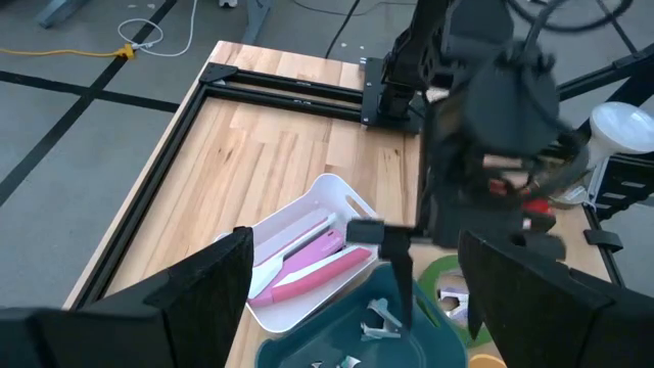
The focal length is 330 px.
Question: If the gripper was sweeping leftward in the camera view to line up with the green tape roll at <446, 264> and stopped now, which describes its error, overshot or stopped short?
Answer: overshot

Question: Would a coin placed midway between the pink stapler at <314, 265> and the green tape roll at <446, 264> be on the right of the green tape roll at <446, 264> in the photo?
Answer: no

